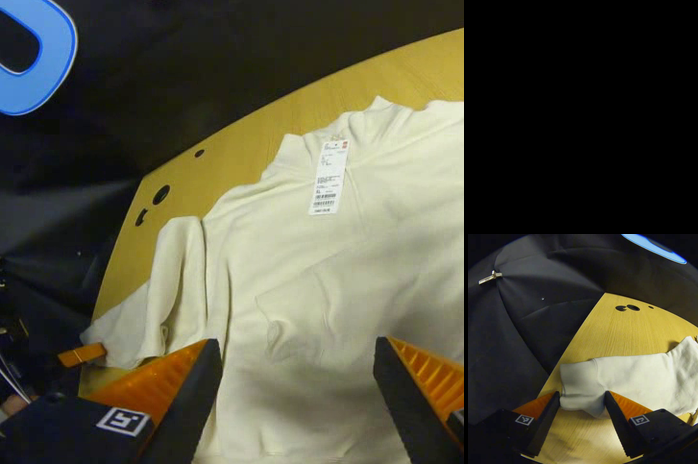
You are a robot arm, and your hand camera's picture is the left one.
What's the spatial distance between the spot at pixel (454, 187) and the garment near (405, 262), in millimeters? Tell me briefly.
roughly 98 millimetres

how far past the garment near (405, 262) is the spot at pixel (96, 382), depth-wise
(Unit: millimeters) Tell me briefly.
I'd say 228 millimetres.

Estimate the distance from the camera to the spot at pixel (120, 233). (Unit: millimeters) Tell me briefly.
It's about 703 millimetres away.

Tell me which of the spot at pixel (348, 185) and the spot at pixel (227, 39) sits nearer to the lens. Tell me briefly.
That's the spot at pixel (348, 185).

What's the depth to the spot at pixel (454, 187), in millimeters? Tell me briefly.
About 227 millimetres.

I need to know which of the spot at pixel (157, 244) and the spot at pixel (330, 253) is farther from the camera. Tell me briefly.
The spot at pixel (157, 244) is the farther one.

